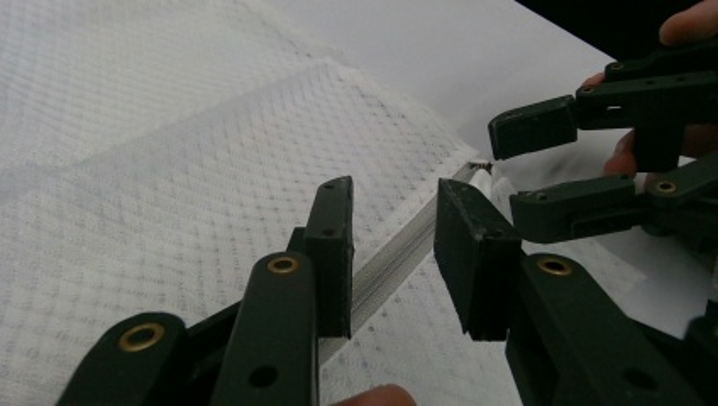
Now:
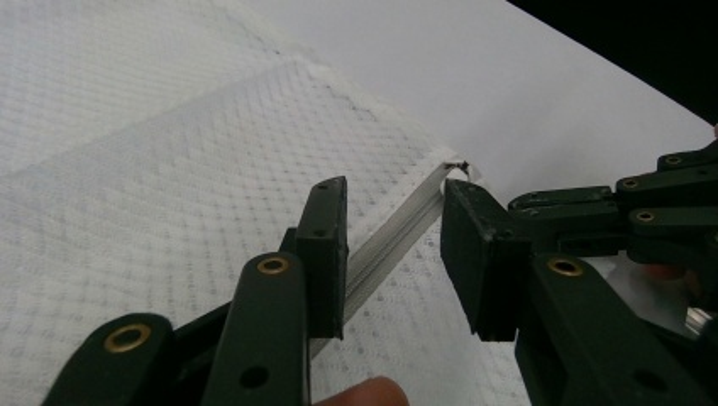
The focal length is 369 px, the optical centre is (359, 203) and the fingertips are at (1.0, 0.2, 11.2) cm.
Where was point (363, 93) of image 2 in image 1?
[390, 92]
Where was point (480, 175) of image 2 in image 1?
[501, 174]
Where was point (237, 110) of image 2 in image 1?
[262, 114]
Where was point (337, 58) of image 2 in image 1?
[364, 59]
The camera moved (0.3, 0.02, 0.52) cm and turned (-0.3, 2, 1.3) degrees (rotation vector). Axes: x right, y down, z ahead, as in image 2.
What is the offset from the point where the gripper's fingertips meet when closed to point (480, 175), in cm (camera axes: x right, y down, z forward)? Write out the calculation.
Same point in image 1: (501, 174)
Lens distortion: small
Without the rotation = (501, 174) rotated by (0.3, -2, -1.3) degrees = (486, 169)
Parallax in x = 486 - 480 = 6 px, too small to triangulate
Estimated depth ≈ 19.4 cm
Right of the camera = (x - centre x) · depth / focal length = (480 - 359) · 19.4 / 369 = 6.4 cm
Down from the camera = (y - centre y) · depth / focal length = (175 - 203) · 19.4 / 369 = -1.5 cm
Offset = (right, down, depth) - fingertips = (6.4, -1.5, 19.4) - (1.0, 0.2, 11.2) = (5.4, -1.7, 8.2) cm
Between the fingers? no
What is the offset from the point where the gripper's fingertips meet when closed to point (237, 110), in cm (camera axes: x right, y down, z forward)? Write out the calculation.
Same point in image 1: (262, 114)
Lens distortion: small
Without the rotation = (262, 114) rotated by (0.3, -2, -1.3) degrees = (246, 113)
Parallax in x = 246 - 237 = 9 px, too small to triangulate
Estimated depth ≈ 17.8 cm
Right of the camera = (x - centre x) · depth / focal length = (237 - 359) · 17.8 / 369 = -5.9 cm
Down from the camera = (y - centre y) · depth / focal length = (110 - 203) · 17.8 / 369 = -4.5 cm
Offset = (right, down, depth) - fingertips = (-5.9, -4.5, 17.8) - (1.0, 0.2, 11.2) = (-6.9, -4.7, 6.6) cm
Between the fingers? no
